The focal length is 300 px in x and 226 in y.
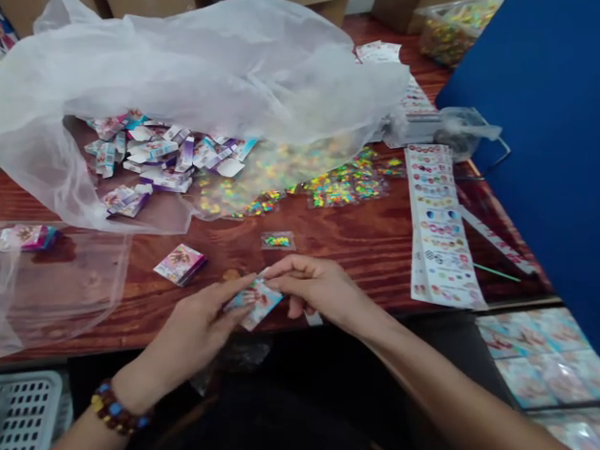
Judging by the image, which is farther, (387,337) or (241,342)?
(241,342)

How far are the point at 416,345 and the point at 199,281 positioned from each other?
259 millimetres

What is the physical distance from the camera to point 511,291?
477 millimetres

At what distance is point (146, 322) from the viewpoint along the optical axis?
0.384 m

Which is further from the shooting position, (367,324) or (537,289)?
(537,289)

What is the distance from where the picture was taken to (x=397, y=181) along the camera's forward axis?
55.9 cm

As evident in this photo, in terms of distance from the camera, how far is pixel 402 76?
20.69 inches

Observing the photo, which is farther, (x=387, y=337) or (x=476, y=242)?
(x=476, y=242)

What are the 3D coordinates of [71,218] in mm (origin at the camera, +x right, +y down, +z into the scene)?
(-330, -7, 380)

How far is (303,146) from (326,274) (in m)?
0.279

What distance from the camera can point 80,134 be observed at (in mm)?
523

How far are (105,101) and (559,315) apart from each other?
0.758 metres

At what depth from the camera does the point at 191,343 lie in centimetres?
27.3

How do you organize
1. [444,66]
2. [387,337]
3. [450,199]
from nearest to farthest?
[387,337]
[450,199]
[444,66]

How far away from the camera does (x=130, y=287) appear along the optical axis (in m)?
0.401

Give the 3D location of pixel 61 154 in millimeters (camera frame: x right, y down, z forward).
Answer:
(-292, -112, 303)

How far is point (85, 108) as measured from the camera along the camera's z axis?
0.352 metres

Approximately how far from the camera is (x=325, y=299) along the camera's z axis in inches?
12.84

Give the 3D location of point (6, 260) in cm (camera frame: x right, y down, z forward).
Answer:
(-37.2, 6.7, 32.5)

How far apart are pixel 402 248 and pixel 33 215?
1.991ft

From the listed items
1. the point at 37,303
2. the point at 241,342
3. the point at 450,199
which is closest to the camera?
the point at 37,303

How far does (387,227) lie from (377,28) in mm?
981

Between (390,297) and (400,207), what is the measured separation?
0.610 feet
